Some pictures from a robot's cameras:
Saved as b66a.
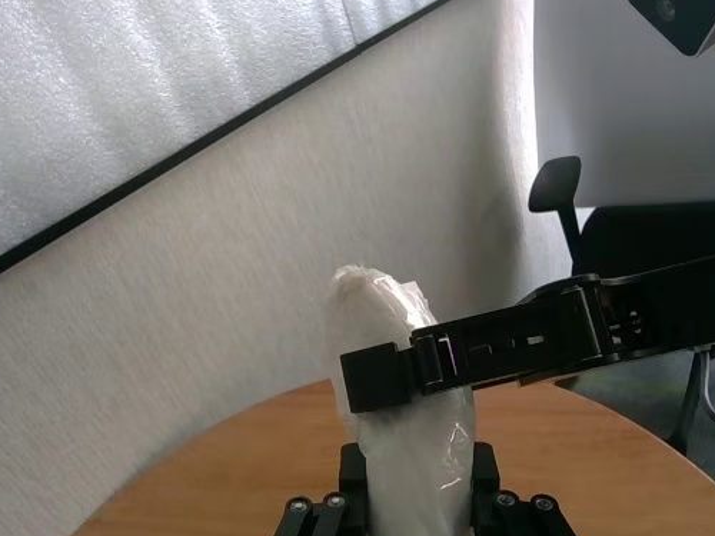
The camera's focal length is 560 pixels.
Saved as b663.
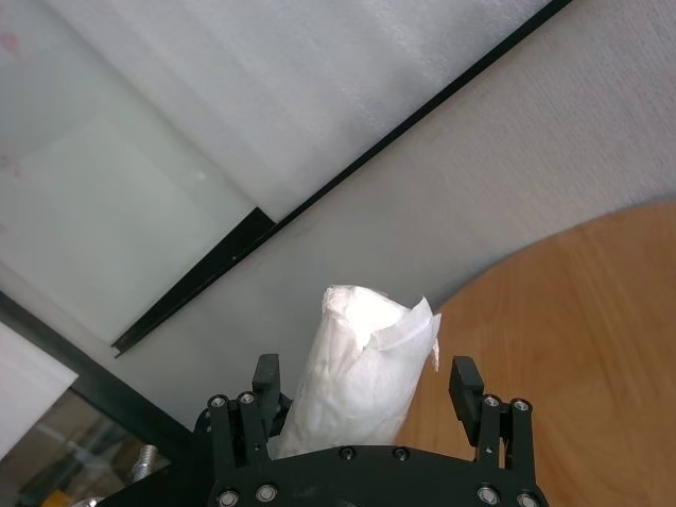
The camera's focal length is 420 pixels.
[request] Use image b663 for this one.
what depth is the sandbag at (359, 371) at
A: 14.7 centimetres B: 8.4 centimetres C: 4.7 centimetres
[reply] A
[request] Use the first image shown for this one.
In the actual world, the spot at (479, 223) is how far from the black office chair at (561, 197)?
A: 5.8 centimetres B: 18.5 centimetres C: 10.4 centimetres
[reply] B
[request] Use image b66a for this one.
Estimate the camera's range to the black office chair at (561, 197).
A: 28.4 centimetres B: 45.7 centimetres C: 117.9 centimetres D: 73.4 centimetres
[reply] C
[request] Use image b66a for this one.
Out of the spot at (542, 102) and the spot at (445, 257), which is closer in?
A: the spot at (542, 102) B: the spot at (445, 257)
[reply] B
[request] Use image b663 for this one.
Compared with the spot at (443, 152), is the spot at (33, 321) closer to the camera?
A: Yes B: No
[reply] B
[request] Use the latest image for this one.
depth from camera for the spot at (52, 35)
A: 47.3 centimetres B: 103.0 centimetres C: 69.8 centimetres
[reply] C
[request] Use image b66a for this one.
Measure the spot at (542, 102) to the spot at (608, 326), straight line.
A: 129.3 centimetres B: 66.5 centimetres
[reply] A
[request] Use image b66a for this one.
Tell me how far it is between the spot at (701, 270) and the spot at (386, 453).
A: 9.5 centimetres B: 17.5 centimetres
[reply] A
